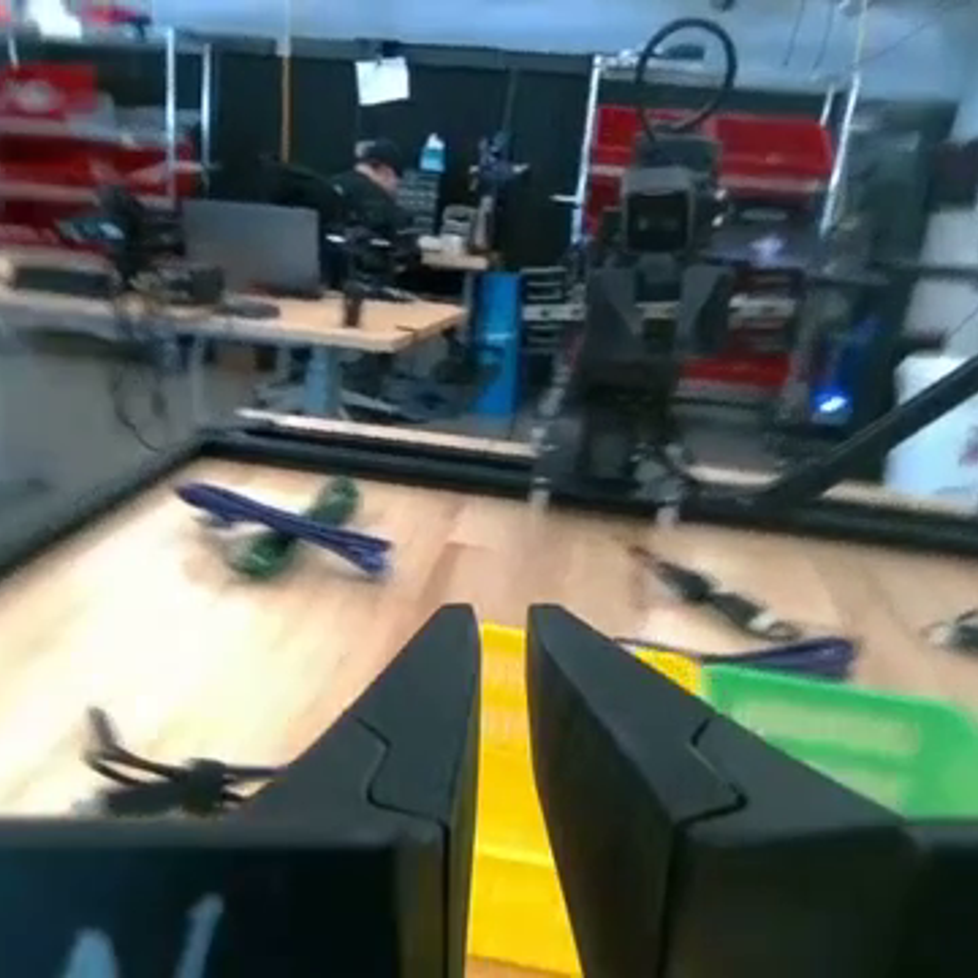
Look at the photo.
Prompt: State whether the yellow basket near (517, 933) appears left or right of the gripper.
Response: right

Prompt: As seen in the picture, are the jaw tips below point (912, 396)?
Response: yes

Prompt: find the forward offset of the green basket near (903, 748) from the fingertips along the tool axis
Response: around 22.4 cm

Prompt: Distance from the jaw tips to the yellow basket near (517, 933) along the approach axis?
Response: around 12.8 cm

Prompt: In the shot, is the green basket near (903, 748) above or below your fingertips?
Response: below

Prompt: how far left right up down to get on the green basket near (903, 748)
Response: 19.6 cm to the right, 17.6 cm down

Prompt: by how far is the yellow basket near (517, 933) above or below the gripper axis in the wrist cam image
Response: 18.0 cm down

